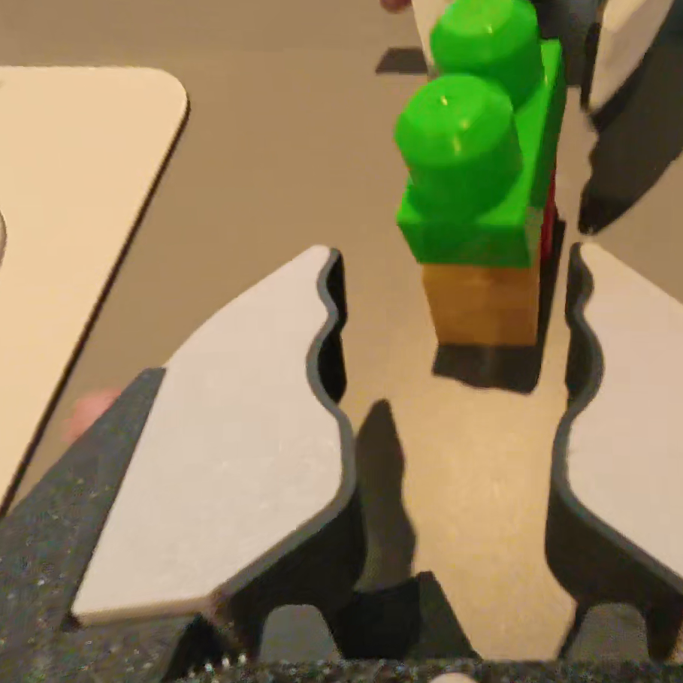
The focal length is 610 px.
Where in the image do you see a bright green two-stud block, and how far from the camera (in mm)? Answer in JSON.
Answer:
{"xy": [481, 146], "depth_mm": 121}

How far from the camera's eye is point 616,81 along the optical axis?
156mm

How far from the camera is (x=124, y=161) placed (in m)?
0.26

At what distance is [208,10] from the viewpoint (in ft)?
1.00

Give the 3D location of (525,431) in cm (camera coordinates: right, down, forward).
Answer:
(5.4, 2.6, 17.2)

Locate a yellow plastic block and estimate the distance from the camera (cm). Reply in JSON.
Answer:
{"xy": [481, 306], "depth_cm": 16.6}

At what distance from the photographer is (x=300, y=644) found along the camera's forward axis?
6.0cm

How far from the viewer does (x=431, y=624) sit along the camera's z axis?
15.7 cm

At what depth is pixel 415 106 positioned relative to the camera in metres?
0.13

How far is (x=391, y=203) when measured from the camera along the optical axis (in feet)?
0.73

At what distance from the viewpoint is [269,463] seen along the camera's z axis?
0.08 meters

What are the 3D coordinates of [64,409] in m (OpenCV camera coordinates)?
(-0.084, 0.020, 0.215)
